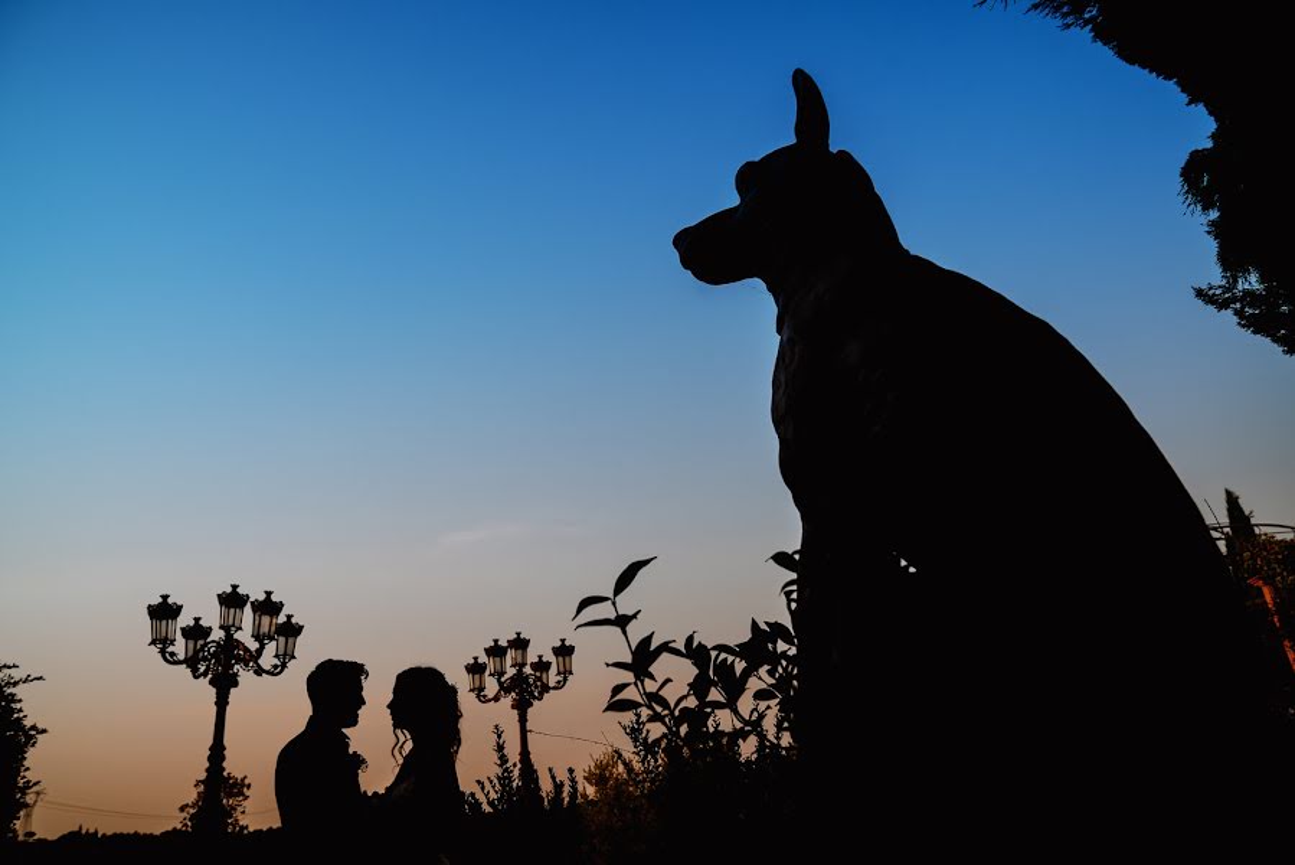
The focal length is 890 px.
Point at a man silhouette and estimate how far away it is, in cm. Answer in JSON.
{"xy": [324, 760], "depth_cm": 337.1}
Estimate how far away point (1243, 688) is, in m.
1.220
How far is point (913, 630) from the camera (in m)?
1.325
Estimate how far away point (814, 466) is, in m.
1.584
